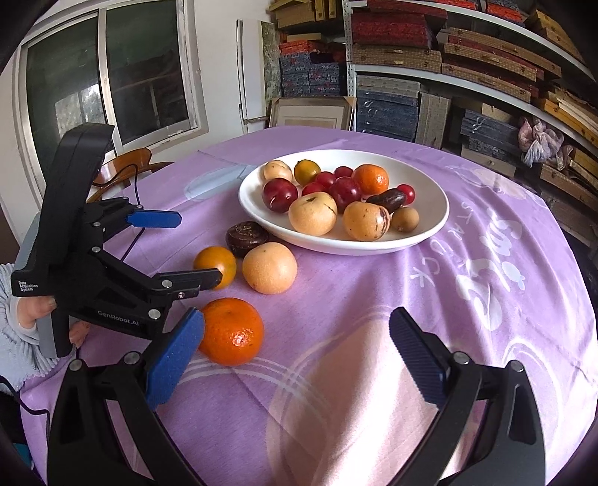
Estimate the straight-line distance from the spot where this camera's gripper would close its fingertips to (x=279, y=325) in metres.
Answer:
0.047

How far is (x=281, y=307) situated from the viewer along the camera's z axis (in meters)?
0.180

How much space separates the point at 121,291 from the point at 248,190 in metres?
0.204

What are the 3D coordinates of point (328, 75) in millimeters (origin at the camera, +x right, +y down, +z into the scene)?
(217, -1153, 1238)

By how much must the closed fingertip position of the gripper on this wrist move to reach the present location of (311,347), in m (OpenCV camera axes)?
(0.010, 0.035, 0.021)

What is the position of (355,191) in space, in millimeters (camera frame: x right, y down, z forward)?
(65, -59, 239)

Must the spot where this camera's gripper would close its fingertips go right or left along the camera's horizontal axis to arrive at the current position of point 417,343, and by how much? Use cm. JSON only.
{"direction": "right", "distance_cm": 4.8}

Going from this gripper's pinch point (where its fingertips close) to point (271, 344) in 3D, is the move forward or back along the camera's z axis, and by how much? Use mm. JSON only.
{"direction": "forward", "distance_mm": 25}

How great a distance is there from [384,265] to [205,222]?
0.727 ft

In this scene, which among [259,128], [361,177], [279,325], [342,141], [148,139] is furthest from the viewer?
[259,128]

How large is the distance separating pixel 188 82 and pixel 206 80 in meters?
0.125

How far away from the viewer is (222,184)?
1.223 ft

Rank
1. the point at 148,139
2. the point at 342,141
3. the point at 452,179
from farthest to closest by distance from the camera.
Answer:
the point at 148,139, the point at 342,141, the point at 452,179

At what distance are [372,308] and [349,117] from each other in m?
1.354

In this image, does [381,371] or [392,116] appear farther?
[392,116]

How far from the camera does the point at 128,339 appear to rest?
0.497ft

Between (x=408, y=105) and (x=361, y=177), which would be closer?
(x=361, y=177)

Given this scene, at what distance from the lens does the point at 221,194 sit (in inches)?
12.88

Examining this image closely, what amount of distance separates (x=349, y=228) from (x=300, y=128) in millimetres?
648

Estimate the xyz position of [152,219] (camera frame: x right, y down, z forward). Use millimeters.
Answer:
(-142, -26, 194)

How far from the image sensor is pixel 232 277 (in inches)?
7.40

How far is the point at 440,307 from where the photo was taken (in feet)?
0.535

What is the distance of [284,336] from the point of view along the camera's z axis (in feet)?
0.522

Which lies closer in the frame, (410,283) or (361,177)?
(410,283)

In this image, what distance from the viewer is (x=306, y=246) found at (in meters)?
0.196

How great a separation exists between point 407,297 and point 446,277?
2.04 inches

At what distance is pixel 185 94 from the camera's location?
1132mm
